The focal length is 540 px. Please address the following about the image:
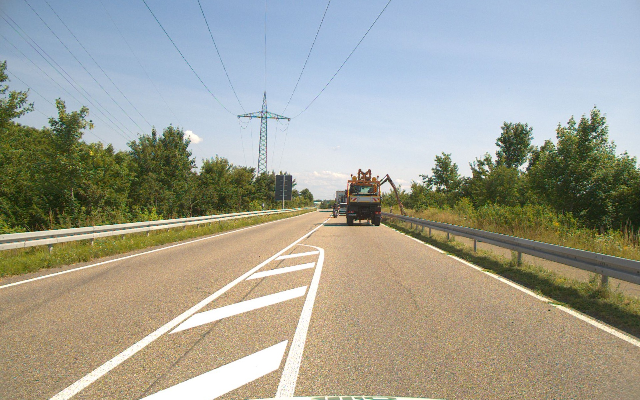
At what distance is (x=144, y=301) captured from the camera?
8144mm

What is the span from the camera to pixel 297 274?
1142 cm

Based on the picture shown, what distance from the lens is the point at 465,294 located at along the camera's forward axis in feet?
29.9

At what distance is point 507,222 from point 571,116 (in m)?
8.54

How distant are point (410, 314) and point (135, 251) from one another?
1091 cm

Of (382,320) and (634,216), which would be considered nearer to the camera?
(382,320)

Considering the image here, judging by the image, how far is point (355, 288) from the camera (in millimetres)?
9656

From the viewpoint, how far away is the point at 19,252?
12721 millimetres

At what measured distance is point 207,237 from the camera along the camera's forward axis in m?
22.6

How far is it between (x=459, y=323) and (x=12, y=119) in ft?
52.2

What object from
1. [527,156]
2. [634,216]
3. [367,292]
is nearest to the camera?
[367,292]

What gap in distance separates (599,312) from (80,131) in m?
21.8

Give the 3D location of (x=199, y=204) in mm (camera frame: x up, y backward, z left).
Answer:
(-714, -53273, 12495)

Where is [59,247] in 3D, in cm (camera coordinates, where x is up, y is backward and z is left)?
(-114, -1270, 628)

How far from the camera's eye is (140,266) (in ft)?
40.8

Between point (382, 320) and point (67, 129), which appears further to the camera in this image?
point (67, 129)

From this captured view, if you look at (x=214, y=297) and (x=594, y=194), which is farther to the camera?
(x=594, y=194)

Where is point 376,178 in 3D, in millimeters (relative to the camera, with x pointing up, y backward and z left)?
(1271, -38813, -3724)

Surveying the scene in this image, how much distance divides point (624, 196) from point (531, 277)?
19.9m

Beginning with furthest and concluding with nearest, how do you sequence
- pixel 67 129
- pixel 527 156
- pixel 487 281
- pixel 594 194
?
1. pixel 527 156
2. pixel 594 194
3. pixel 67 129
4. pixel 487 281

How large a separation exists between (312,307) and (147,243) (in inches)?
426

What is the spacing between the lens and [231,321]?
712 cm

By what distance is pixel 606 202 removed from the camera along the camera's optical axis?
2880cm
